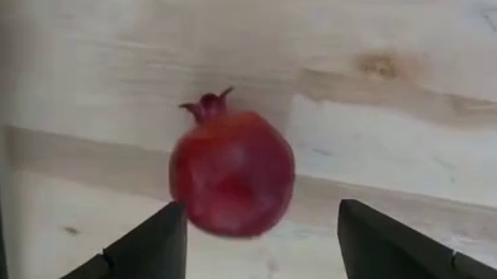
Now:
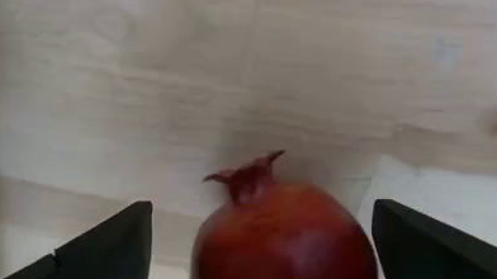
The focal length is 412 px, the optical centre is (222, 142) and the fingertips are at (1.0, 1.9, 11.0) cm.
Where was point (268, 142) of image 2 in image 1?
[215, 87]
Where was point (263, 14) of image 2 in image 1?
out of view
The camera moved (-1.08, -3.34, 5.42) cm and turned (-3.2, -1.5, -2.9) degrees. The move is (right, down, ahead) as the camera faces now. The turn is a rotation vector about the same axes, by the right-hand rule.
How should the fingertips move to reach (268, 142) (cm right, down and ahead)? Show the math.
Match in image 1: (215, 87)
Lens distortion: small
Corrected for the turn = (215, 87) rotated by (3.2, 1.5, 2.9) degrees = (229, 63)
Shift in y = 63 - 142 = -79 px
Pixels from centre = 63 - 142 = -79 px
Depth = (focal length * move down - pixels from centre * move ahead) / shift = (412 * (-3.34) - (-79) * 5.42) / (-79) = (-1376.08 - (-428.18)) / (-79) = -947.9 / (-79) = 12.0 cm
Right of the camera = (x - centre x) * depth / focal length = (268 - 222) * 12.0 / 412 = 1.3 cm
Down from the camera = (y - centre y) * depth / focal length = (142 - 142) * 12.0 / 412 = 0.0 cm
Offset = (right, down, depth) - fingertips = (1.3, 0.0, 12.0) - (1.0, 1.9, 11.0) = (0.3, -1.9, 1.0) cm
Between the fingers? no
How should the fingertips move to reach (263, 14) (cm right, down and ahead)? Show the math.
Match in image 1: out of view, so can't triangulate
Estimated depth: about 10.3 cm
Right of the camera = (x - centre x) * depth / focal length = (263 - 222) * 10.3 / 412 = 1.0 cm
Down from the camera = (y - centre y) * depth / focal length = (14 - 142) * 10.3 / 412 = -3.2 cm
Offset = (right, down, depth) - fingertips = (1.0, -3.2, 10.3) - (1.0, 1.9, 11.0) = (0.0, -5.1, -0.7) cm
Between the fingers? no
